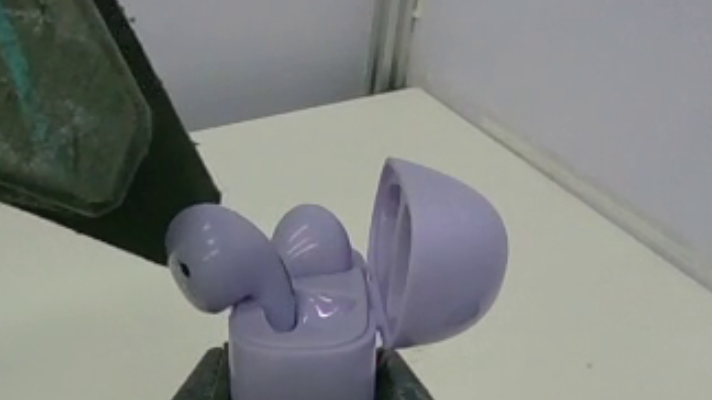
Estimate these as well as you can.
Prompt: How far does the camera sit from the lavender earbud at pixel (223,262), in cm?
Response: Maybe 11.8 cm.

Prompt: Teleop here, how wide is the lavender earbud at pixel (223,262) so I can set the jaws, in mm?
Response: That'd be about 13 mm.

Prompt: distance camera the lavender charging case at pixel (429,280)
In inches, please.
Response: Roughly 4.3 in.

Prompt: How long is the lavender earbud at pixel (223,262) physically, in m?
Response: 0.019 m.

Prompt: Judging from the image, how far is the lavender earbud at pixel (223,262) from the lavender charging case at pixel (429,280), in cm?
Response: roughly 2.9 cm

